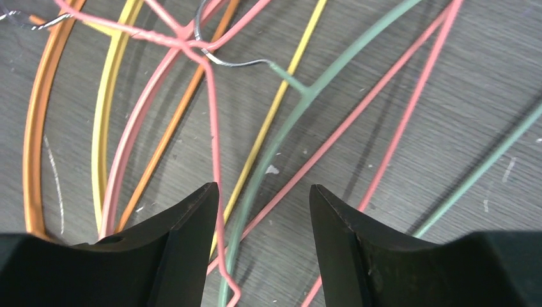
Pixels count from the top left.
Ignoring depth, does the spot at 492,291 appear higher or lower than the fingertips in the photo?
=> lower
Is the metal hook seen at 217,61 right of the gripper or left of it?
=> left
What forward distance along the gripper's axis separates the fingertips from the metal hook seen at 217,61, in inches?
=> 3.7
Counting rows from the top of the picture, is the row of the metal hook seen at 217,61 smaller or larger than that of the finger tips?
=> smaller
